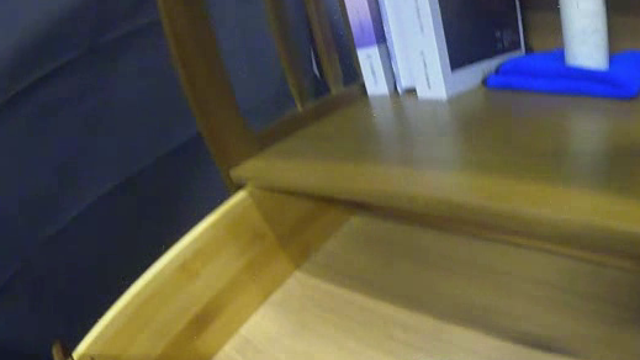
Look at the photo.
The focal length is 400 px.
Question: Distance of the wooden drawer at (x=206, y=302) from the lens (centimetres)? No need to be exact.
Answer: About 31 cm

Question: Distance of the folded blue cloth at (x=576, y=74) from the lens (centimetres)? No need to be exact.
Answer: About 30 cm

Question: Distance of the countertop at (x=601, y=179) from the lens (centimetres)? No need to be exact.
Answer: About 17 cm

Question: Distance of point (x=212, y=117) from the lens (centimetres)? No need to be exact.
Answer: About 33 cm

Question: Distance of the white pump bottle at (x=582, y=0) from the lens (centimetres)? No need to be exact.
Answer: About 28 cm

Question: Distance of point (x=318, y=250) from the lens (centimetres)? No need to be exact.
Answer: About 40 cm

